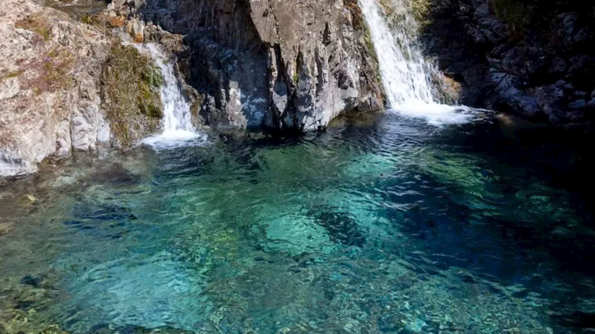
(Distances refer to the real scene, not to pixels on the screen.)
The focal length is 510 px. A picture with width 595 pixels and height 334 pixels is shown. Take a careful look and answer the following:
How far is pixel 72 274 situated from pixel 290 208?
17.3 feet

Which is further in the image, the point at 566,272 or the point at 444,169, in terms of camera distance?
the point at 444,169

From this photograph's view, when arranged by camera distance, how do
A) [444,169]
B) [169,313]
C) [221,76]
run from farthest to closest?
[221,76], [444,169], [169,313]

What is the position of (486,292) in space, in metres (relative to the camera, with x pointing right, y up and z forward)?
(3.61, -2.40, 9.67)

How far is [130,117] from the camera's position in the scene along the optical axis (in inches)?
665

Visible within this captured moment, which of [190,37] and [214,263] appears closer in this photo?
[214,263]

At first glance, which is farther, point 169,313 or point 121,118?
point 121,118

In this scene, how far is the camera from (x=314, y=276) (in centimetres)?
1017

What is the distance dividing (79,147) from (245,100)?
19.1ft

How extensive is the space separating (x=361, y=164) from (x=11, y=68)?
11.2 metres

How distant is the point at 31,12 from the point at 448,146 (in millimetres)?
14685

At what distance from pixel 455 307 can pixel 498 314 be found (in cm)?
73

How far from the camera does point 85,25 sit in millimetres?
18126

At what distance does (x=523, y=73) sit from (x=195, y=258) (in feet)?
53.2

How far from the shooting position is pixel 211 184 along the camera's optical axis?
14100mm

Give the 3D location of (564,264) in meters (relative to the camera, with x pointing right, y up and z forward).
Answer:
(5.55, -2.03, 10.53)

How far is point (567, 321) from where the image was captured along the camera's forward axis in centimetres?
892

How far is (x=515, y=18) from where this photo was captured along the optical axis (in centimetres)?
2145

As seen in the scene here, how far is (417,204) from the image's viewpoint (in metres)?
13.1

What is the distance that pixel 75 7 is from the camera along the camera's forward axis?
852 inches

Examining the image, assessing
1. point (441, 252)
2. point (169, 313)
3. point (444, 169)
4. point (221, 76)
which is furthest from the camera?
point (221, 76)

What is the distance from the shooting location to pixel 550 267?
34.3 ft

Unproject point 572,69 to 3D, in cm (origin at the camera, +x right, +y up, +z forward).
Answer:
(1081, 383, 1989)
